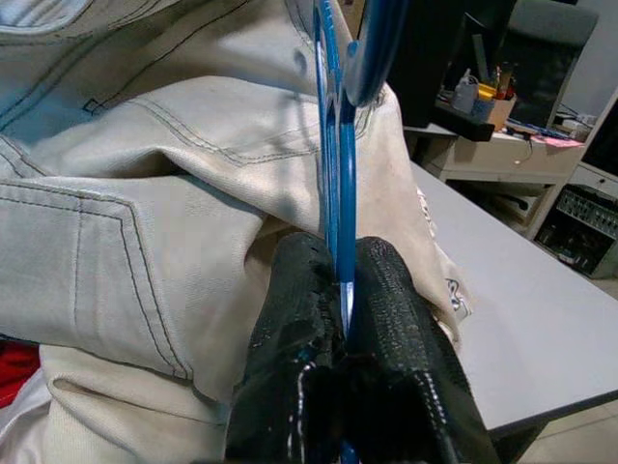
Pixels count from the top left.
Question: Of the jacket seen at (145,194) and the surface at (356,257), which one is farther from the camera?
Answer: the jacket seen at (145,194)

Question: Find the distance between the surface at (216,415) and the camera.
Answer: roughly 0.160 meters

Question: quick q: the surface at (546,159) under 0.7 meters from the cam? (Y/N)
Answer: N

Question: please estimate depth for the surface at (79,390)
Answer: roughly 0.151 meters

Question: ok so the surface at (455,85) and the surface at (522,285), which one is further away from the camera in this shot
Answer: the surface at (455,85)

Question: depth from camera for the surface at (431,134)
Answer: roughly 0.981 meters

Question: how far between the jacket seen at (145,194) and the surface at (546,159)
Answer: roughly 1.227 meters

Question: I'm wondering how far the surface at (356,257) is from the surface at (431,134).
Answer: roughly 0.980 meters

